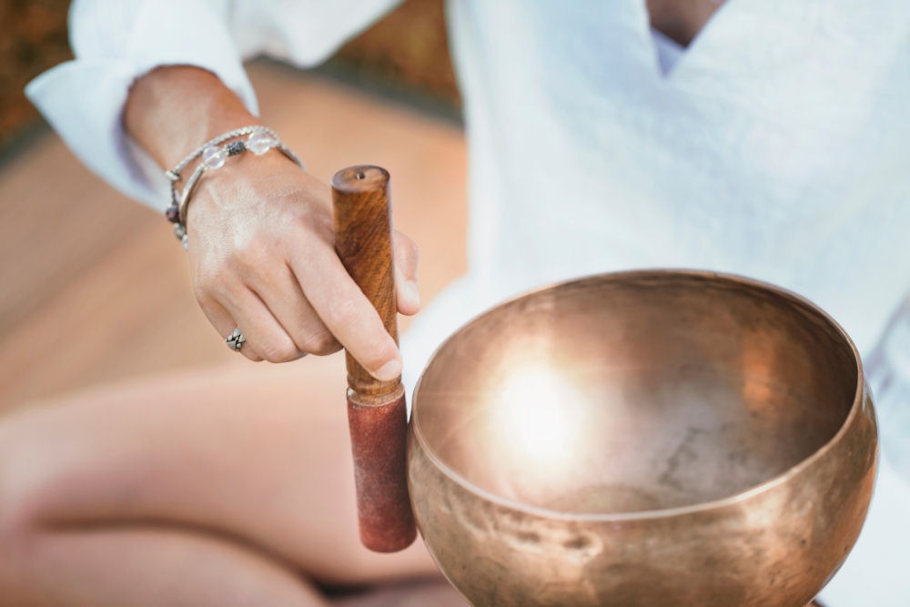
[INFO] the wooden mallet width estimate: 2.4 cm.
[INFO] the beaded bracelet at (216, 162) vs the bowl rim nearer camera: The bowl rim.
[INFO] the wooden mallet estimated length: 17.1 cm.
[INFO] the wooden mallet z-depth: 74.3 cm.
